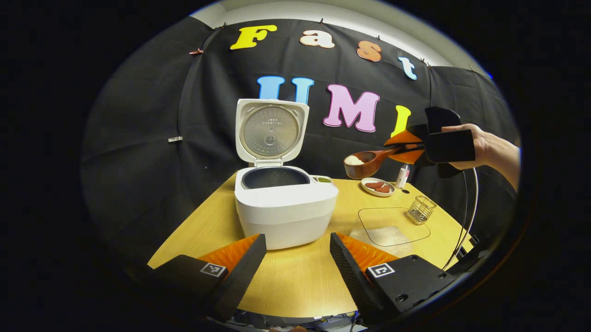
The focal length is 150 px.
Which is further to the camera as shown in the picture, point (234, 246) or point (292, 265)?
point (292, 265)

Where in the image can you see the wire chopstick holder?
[421,210]

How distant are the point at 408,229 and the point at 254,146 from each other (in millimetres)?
661

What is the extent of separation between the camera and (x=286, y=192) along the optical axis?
0.961ft

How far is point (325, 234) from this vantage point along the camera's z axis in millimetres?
403

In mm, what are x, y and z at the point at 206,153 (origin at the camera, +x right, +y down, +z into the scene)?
(-552, -115, 798)

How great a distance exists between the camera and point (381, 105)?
74.1cm

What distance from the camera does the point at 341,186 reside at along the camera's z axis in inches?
30.25

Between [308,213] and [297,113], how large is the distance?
35.5cm

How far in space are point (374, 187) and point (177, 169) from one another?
1.171 m

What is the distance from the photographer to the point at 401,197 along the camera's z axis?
2.161 feet

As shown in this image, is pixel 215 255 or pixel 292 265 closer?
pixel 215 255

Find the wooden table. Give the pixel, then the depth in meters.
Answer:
[295, 281], 0.230 meters

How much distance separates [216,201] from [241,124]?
0.344 m

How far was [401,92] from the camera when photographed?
695 millimetres

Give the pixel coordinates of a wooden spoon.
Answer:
[368, 164]

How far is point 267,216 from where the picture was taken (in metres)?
0.262

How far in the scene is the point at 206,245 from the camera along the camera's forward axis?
0.288m

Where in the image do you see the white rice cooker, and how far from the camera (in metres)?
(281, 207), 0.262 metres

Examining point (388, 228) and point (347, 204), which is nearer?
point (388, 228)

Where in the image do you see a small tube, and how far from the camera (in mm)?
[402,176], 722 mm

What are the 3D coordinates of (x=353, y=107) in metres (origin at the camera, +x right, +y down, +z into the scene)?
(0.348, -0.421, 0.755)
